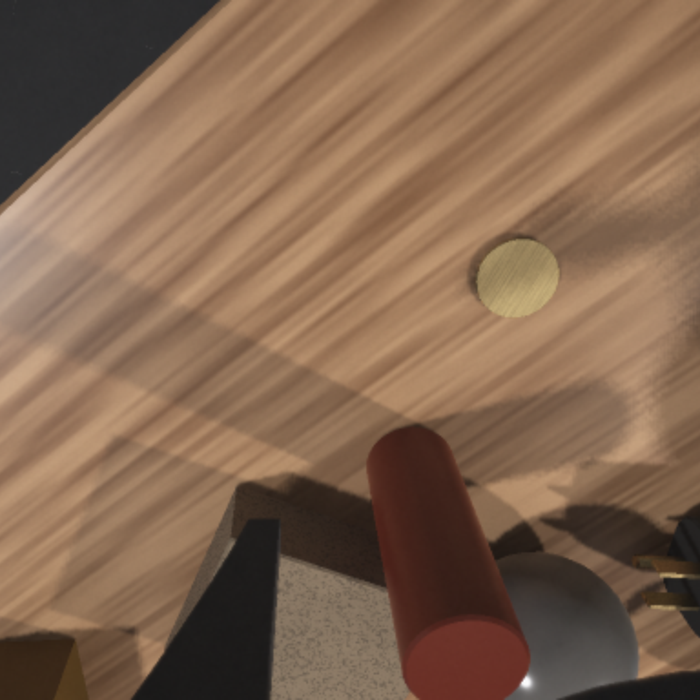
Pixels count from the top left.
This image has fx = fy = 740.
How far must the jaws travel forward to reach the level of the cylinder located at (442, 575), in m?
~0.024 m
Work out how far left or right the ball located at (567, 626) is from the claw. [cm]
right by 3.7 cm
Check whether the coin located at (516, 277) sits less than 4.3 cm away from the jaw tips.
nope
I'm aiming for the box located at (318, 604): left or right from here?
left
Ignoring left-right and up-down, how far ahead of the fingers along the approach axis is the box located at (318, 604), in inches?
~2.6 in
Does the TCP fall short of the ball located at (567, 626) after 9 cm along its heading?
nope
